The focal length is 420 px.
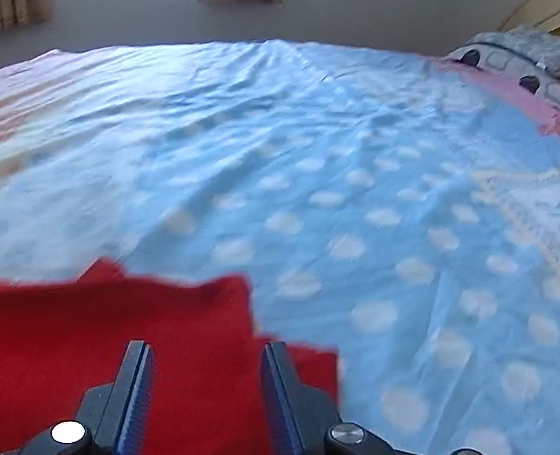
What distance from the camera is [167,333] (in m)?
0.22

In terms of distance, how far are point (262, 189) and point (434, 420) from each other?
0.26 m

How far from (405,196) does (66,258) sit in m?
0.30

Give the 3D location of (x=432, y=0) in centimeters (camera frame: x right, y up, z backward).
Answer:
(87.6, 121.3, -190.9)

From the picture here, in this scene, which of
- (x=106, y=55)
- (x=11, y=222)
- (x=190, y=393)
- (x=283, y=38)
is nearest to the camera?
(x=190, y=393)

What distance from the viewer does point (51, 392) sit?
0.18 meters

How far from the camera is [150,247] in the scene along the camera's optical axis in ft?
0.98

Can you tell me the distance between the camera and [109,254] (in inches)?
11.32

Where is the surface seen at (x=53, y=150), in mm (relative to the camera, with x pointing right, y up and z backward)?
(-271, 98, -445)

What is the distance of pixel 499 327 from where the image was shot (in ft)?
0.84

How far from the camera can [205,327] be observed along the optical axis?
0.734 ft

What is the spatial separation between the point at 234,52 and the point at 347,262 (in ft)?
2.95

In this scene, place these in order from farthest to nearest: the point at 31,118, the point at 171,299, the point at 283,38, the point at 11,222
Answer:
the point at 283,38 → the point at 31,118 → the point at 11,222 → the point at 171,299

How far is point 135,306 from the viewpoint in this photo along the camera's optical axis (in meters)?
0.23

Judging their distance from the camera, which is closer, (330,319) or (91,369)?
(91,369)

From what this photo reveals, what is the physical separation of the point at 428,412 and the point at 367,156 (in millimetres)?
318

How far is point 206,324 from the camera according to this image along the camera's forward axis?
22.6cm

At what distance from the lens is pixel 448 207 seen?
379 millimetres

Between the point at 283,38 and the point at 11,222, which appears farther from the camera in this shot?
the point at 283,38

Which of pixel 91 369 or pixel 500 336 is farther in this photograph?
pixel 500 336

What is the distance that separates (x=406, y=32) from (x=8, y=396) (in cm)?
229.0

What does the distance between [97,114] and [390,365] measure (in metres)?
0.53

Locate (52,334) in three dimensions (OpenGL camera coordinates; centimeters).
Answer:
(-12.9, -6.2, -20.7)
